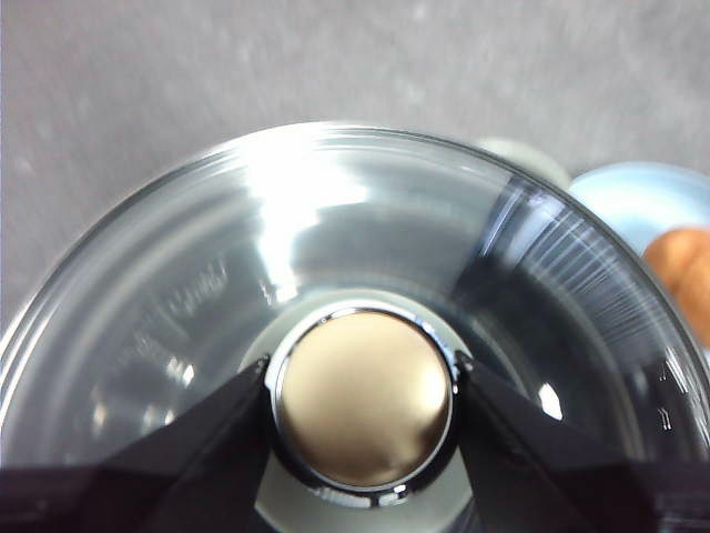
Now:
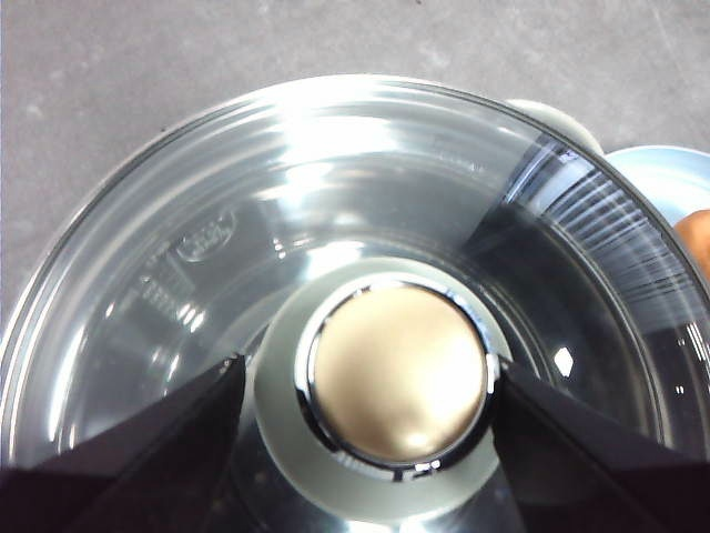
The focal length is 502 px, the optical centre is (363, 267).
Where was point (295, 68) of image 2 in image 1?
[277, 110]
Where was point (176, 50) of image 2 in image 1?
[161, 99]
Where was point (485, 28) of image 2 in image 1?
[457, 62]
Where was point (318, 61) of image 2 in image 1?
[299, 102]
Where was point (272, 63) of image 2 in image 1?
[254, 107]
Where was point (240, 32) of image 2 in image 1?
[222, 79]
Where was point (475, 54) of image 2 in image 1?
[449, 88]
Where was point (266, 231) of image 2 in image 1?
[254, 279]
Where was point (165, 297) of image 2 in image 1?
[160, 349]
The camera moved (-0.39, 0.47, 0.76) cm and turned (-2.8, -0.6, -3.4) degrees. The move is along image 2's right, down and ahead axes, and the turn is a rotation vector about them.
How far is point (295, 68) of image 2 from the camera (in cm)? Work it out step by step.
Same point in image 1: (277, 110)
Lens distortion: small
Without the rotation = (277, 110) rotated by (2.8, 0.6, 3.4) degrees = (291, 78)
Disparity in y = 78 − 68 = 10 px
Pixels from centre = 78 − 267 = -189 px
Depth = (focal length × move down − pixels from centre × move ahead) ÷ disparity = (502 × 0.47 − (-189) × 0.76) ÷ 10 = (235.94 − (-143.64)) ÷ 10 = 379.58 ÷ 10 = 38.0 cm
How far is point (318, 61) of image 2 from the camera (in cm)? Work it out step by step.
Same point in image 1: (299, 102)
Lens distortion: small
Without the rotation = (299, 102) rotated by (2.8, 0.6, 3.4) degrees = (314, 71)
Disparity in y = 71 − 61 = 10 px
Pixels from centre = 71 − 267 = -196 px
Depth = (focal length × move down − pixels from centre × move ahead) ÷ disparity = (502 × 0.47 − (-196) × 0.76) ÷ 10 = (235.94 − (-148.96)) ÷ 10 = 384.9 ÷ 10 = 38.5 cm
